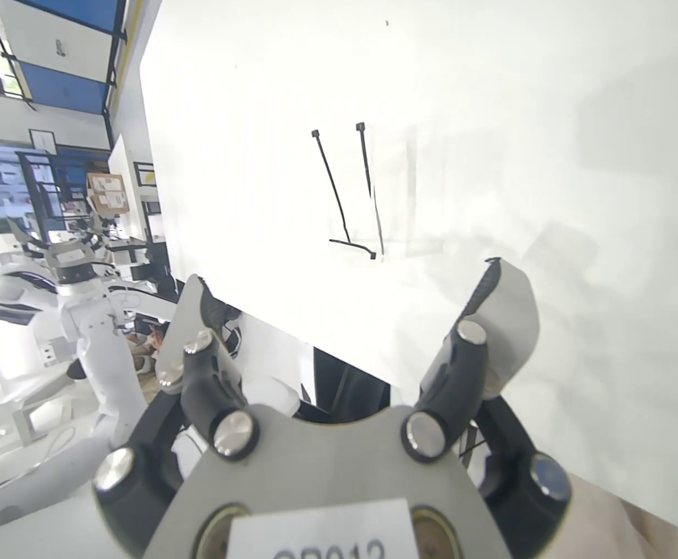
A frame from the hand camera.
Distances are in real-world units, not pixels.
Can you estimate how far the spot at pixel x=80, y=94 is from the spot at pixel x=153, y=277? 129.5 inches
Find the distance between the spot at pixel x=572, y=372 and the camera. 5.6 inches
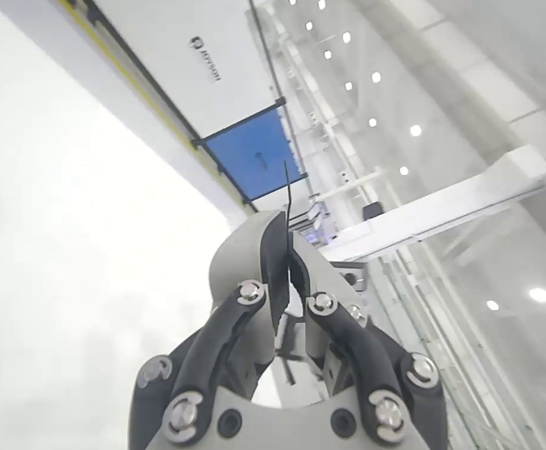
Can you estimate how far the spot at pixel x=484, y=301 is from the spot at pixel x=471, y=4? 181.3 inches
Find the distance between the spot at pixel x=535, y=329 and the camera. 141.6 inches
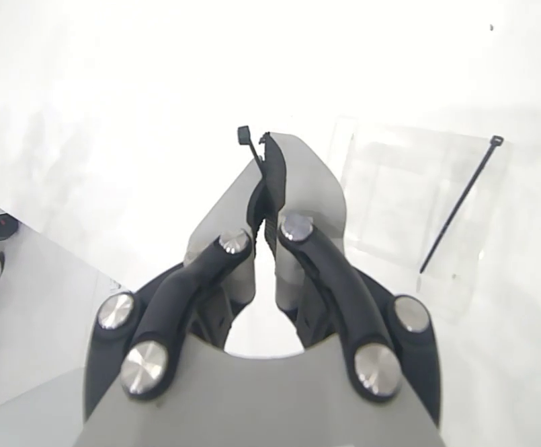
Can you estimate how far the spot at pixel x=299, y=85 is from the spot at pixel x=70, y=327? 73.0 inches
Find the distance between the spot at pixel x=262, y=310 and the camera. 10.7 inches
